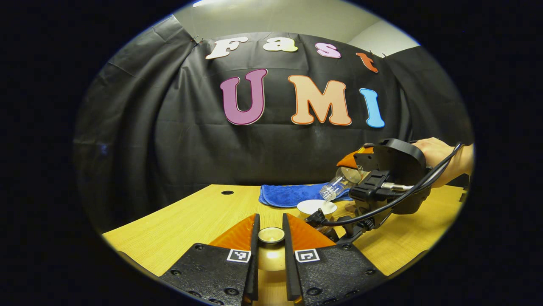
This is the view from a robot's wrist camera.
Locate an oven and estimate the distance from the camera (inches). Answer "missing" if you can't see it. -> missing
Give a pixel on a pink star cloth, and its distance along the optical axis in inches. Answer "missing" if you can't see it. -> missing
Check whether the distance from the camera to the wooden table at <191, 216> is below 20 in. Answer "missing" if you can't see it. -> yes
